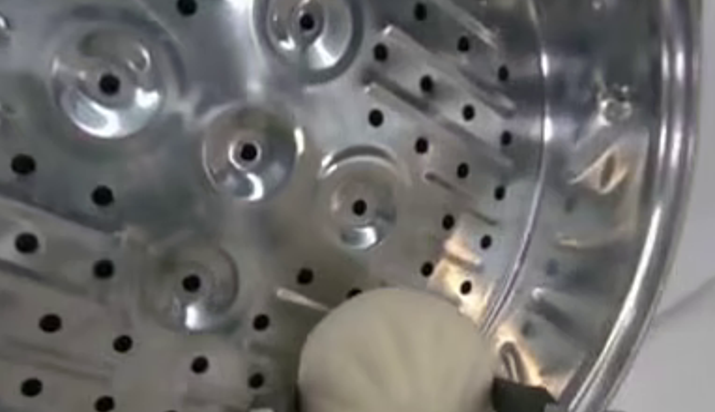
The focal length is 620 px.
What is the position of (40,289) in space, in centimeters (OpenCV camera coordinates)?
(-10.4, 2.8, 20.5)

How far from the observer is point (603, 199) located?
0.264 meters

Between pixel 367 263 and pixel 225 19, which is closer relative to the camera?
pixel 225 19

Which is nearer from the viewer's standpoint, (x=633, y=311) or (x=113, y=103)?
(x=113, y=103)

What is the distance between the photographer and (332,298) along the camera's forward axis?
0.255 metres

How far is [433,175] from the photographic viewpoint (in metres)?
0.266

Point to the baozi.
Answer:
(395, 379)

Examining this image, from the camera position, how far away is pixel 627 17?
238 millimetres

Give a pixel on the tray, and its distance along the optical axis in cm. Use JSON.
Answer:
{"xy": [107, 184], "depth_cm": 20.9}

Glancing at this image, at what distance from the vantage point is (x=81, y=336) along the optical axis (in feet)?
0.699

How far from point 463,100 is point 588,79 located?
0.176 ft

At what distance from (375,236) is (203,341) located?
0.264 ft

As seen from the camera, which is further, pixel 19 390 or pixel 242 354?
pixel 242 354

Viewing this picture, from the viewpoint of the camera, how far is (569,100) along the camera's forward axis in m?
0.276

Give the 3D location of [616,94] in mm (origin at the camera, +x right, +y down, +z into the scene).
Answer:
(106, -45, 254)

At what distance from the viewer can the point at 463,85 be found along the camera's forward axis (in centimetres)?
26.7

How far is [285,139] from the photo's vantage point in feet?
0.771

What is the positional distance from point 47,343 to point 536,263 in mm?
205
